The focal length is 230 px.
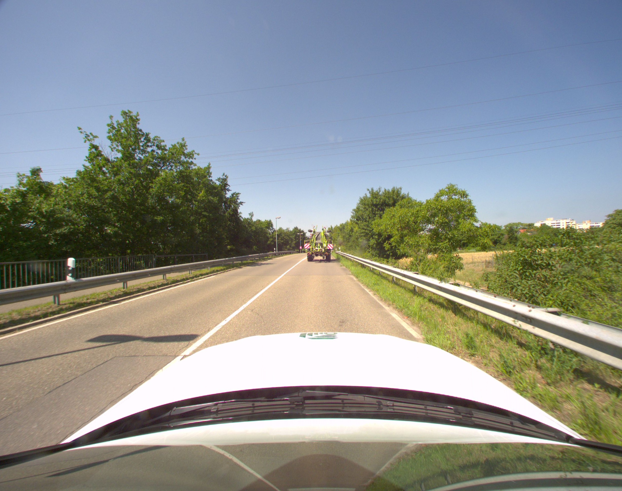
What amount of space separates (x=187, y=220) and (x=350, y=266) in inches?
520

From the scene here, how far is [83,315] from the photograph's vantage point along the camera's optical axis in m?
5.27

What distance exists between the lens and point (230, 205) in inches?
1254

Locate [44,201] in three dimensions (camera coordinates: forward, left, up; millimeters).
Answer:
(12855, 14958, 2323)

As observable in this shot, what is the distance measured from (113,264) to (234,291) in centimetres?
894

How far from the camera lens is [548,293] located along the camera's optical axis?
15.5ft

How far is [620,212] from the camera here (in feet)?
9.19

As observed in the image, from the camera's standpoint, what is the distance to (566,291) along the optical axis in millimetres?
4141

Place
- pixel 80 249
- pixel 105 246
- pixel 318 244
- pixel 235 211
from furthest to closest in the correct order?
1. pixel 235 211
2. pixel 318 244
3. pixel 105 246
4. pixel 80 249

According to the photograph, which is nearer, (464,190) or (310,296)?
(310,296)

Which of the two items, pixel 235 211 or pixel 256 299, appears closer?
pixel 256 299

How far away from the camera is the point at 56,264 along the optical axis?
10960 mm

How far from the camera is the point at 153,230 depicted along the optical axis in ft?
50.2

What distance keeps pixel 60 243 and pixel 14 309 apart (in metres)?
7.19

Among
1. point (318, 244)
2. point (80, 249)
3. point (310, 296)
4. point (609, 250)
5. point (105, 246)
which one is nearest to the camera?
point (609, 250)

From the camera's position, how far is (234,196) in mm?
32501

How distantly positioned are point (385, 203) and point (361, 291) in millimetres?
14446

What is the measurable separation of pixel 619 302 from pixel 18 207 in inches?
666

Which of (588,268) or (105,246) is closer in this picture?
(588,268)

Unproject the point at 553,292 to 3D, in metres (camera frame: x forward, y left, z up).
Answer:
(4.79, -4.89, -0.98)

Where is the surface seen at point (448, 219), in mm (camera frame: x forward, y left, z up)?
(15142, -8650, 1616)

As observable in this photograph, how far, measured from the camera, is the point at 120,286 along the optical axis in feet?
29.0

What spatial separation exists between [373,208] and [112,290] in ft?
59.7
